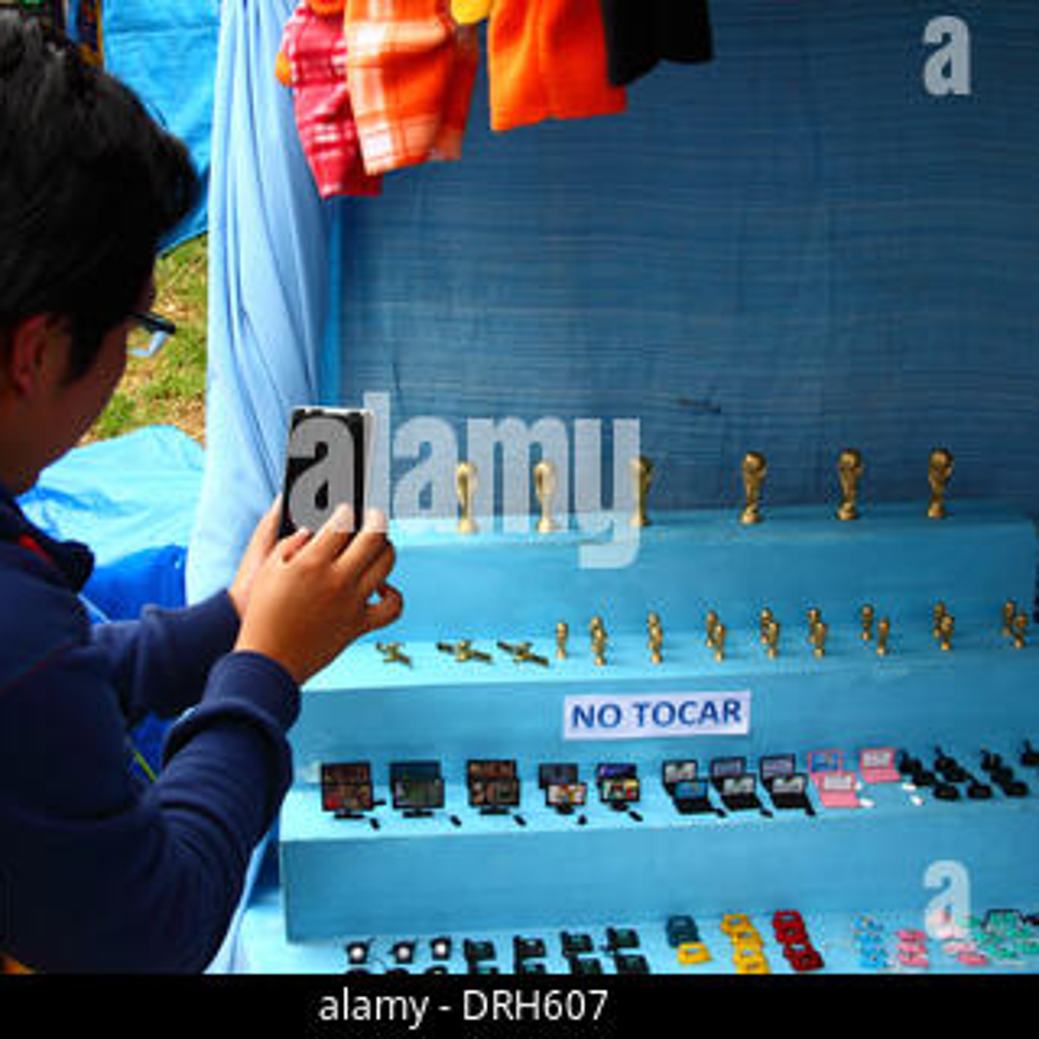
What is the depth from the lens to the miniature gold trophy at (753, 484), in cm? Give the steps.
Opposite edges: (754, 451), (752, 525)
True size across the view ~ 12.7 cm
Size in pixels = sqrt((754 - 752)**2 + (525 - 451)**2) = 74 px
Focal length ~ 1260 px
Distance from the camera = focal length * true size / size in pixels = 1260 * 12.7 / 74 = 216.2 cm
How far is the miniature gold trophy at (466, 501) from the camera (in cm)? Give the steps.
Opposite edges: (465, 461), (467, 534)
True size across the view ~ 12.5 cm
Size in pixels = sqrt((467 - 465)**2 + (534 - 461)**2) = 73 px
Distance from the camera = focal length * true size / size in pixels = 1260 * 12.5 / 73 = 215.8 cm
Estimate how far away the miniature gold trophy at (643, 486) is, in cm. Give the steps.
Opposite edges: (644, 454), (644, 527)
True size across the view ~ 12.4 cm
Size in pixels = 527 - 454 = 73 px
Distance from the camera = focal length * true size / size in pixels = 1260 * 12.4 / 73 = 214.0 cm
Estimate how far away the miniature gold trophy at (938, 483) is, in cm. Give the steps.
Opposite edges: (941, 447), (938, 519)
True size across the view ~ 12.6 cm
Size in pixels = sqrt((941 - 938)**2 + (519 - 447)**2) = 72 px
Distance from the camera = focal length * true size / size in pixels = 1260 * 12.6 / 72 = 220.5 cm
